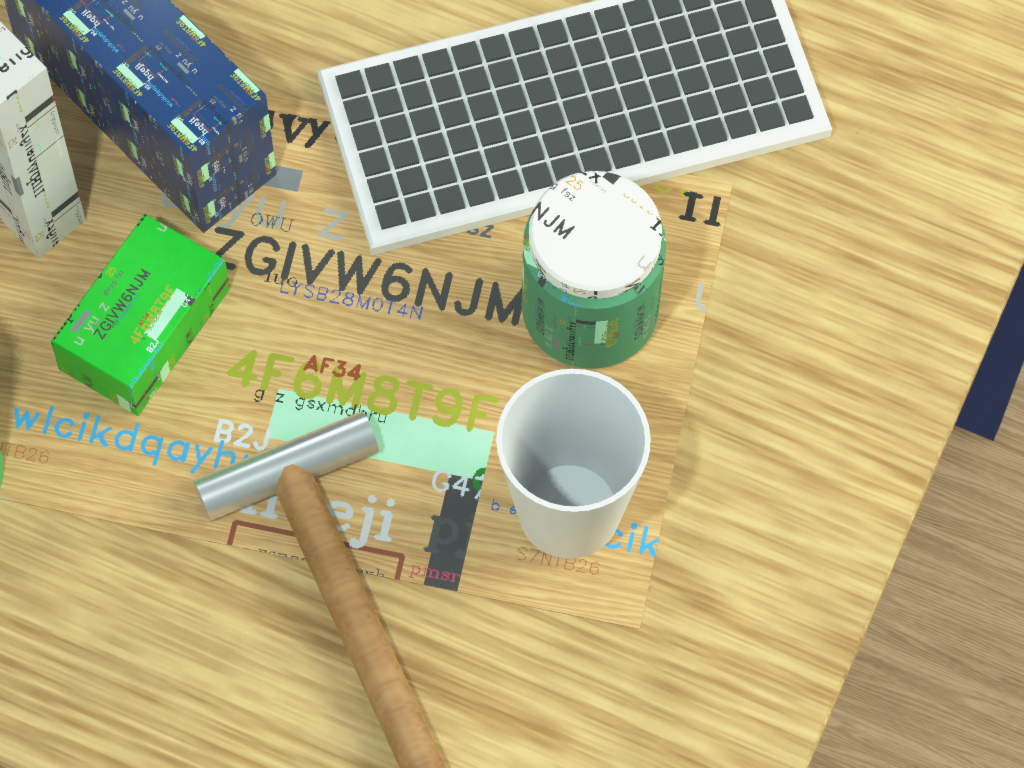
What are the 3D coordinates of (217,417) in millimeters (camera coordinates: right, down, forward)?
(-180, 20, 2033)

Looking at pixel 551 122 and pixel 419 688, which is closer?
pixel 419 688

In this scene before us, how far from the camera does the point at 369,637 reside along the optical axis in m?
1.952

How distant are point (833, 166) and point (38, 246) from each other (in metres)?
0.500

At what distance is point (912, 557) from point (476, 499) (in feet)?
3.508

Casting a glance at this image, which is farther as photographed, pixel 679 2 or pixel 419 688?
pixel 679 2

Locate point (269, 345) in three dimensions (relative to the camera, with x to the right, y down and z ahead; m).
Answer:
(-0.149, -0.024, 2.052)

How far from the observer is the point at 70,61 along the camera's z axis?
80.88 inches

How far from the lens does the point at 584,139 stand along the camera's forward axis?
2090 mm

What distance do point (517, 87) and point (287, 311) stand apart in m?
0.206

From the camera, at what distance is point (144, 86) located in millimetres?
2001

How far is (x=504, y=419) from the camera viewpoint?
6.268 ft

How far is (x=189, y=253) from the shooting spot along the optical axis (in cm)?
202.8

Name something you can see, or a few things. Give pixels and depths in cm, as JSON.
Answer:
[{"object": "keyboard", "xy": [564, 108], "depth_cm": 210.0}, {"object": "box", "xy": [141, 314], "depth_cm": 201.1}]

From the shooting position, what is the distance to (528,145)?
6.852ft

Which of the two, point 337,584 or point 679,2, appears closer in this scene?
point 337,584

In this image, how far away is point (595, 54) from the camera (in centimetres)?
211.4

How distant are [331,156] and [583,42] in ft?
0.577
